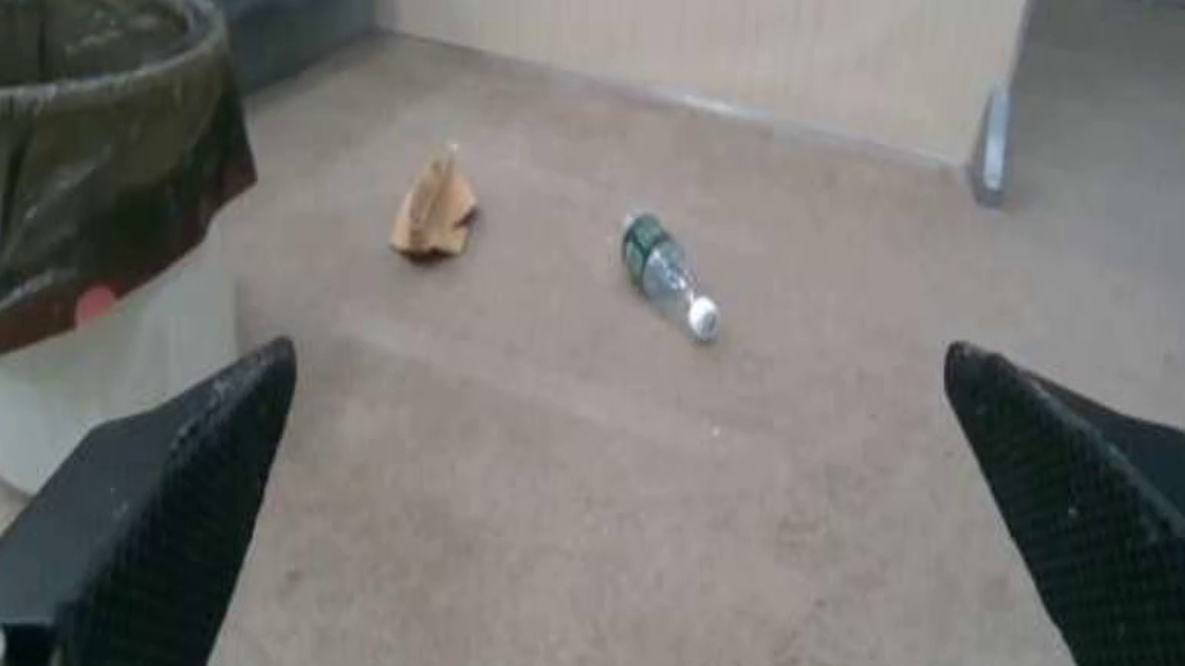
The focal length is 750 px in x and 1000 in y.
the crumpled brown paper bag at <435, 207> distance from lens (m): 0.953
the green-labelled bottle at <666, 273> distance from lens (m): 0.842
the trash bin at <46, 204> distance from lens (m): 0.460
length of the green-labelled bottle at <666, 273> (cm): 15.3
